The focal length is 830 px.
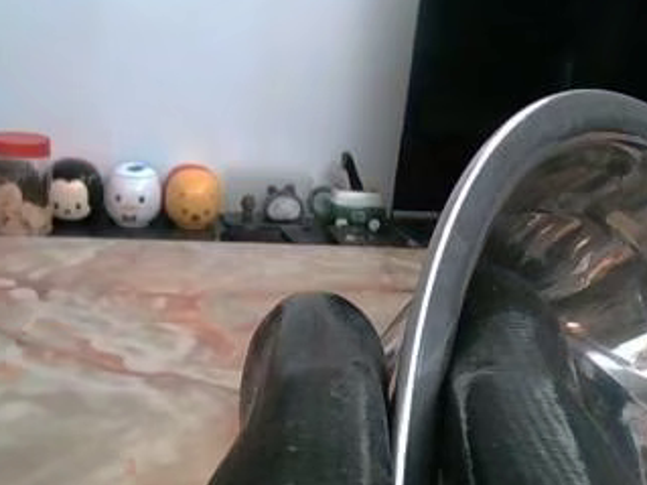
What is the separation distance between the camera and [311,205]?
159.6 cm

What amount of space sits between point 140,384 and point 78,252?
29.5cm

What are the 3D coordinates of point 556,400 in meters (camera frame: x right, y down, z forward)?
(0.020, 0.014, 0.070)

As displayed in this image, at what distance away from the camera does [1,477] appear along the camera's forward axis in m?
0.430

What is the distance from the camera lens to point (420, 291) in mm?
85

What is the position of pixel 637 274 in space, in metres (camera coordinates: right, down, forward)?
(0.067, 0.007, 0.173)

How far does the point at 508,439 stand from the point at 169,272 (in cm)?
72.8

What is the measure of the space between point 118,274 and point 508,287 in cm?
69.4

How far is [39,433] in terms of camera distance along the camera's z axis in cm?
47.7

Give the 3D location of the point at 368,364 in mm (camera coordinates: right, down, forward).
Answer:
(4, 12, 78)

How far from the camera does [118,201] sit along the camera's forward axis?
143.0 cm

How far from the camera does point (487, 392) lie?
71 mm

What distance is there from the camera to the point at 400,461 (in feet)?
0.235

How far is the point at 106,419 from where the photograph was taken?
501mm

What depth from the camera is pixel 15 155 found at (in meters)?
1.294
